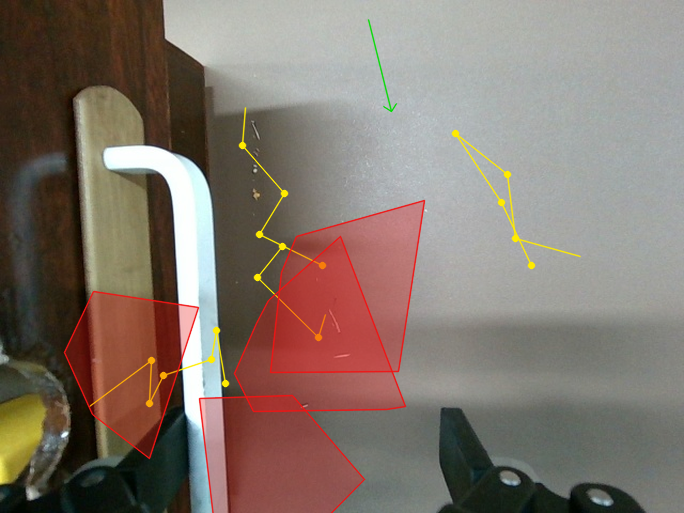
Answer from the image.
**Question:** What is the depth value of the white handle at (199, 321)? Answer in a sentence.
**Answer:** Its depth is about 13.3cm.

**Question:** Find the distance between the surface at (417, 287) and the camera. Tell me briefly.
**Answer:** 26.7cm from the camera.

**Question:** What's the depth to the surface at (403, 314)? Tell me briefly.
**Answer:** Estimated at 27.1cm.

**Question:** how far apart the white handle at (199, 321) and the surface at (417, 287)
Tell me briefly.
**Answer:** Around 16.3cm, point to point.

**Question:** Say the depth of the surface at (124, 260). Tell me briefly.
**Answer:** 15.6cm from the camera.

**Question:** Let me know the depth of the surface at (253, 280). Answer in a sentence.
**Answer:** Its depth is about 29.4cm.

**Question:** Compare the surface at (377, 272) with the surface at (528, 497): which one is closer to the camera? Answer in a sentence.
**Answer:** The surface at (528, 497) is closer to the camera.

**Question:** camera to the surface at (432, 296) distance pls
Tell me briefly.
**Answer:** Around 26.5cm.

